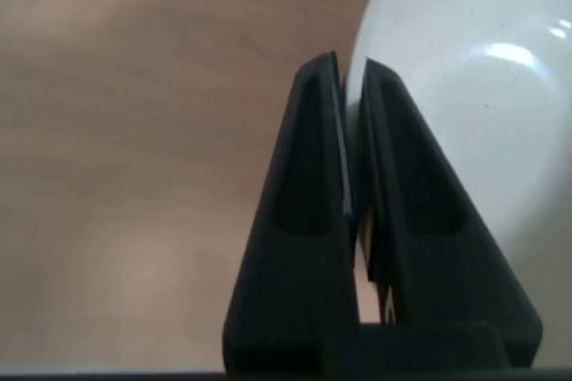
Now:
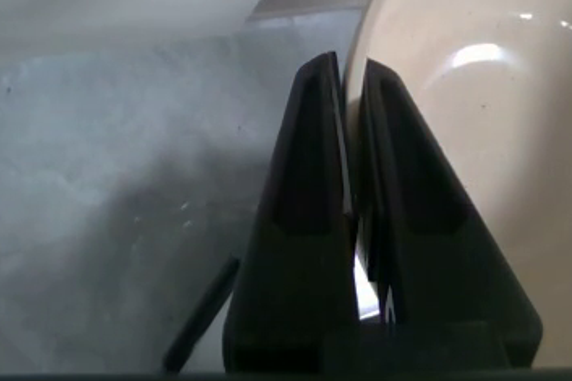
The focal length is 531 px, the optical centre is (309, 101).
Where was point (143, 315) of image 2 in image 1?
out of view
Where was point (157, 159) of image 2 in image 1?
out of view
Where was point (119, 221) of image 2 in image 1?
out of view
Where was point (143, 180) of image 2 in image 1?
out of view
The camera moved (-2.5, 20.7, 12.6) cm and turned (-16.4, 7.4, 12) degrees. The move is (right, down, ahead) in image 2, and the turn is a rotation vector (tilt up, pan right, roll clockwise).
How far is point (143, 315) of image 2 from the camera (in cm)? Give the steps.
Match in image 1: out of view, so can't triangulate
Depth ≈ 70.5 cm
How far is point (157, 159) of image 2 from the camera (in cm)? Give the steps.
Match in image 1: out of view, so can't triangulate
Depth ≈ 73.5 cm
